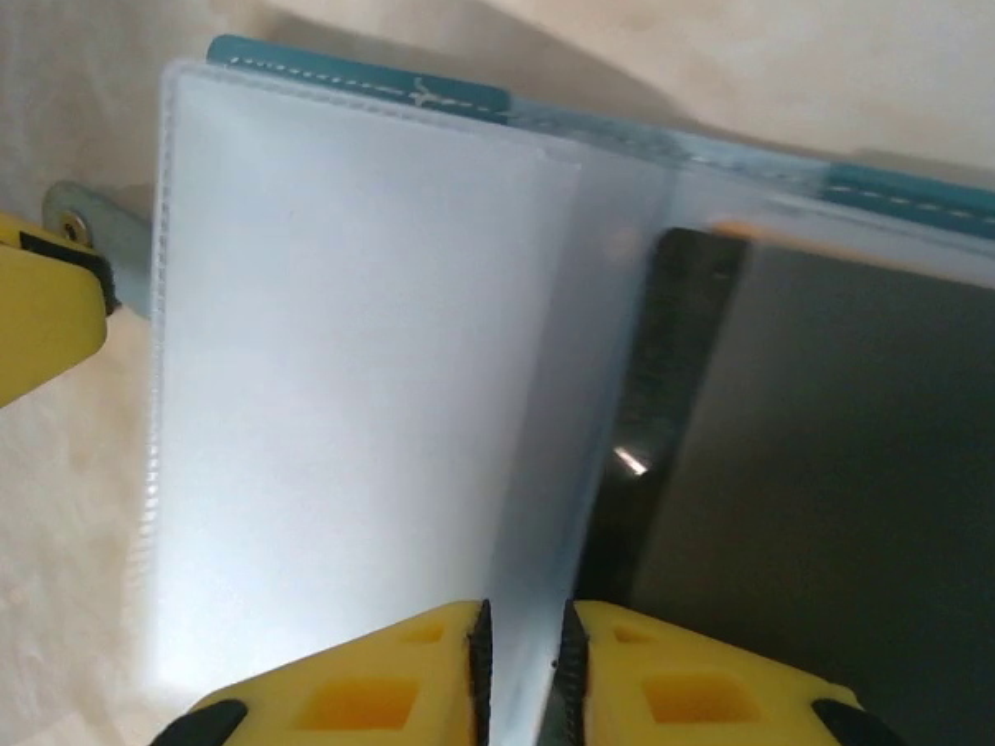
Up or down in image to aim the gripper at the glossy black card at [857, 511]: up
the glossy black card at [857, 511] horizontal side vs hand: right
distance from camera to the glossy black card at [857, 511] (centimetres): 7.5
